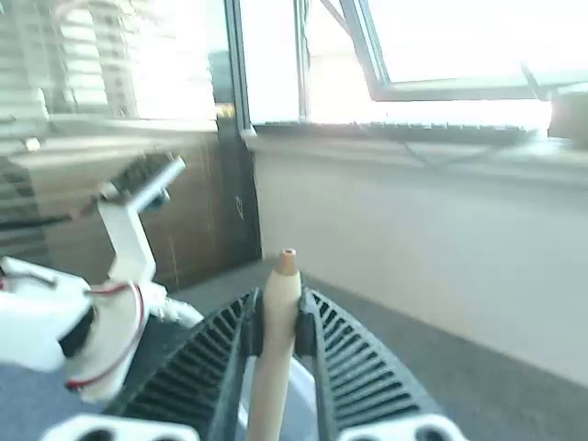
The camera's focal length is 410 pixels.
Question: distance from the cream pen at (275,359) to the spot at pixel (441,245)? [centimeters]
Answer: 50.9

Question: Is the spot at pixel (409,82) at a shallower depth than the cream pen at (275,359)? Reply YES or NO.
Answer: NO

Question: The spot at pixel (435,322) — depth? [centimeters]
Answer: 63.3

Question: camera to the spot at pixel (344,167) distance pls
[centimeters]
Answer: 68.0

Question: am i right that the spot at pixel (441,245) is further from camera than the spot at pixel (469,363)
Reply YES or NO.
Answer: YES

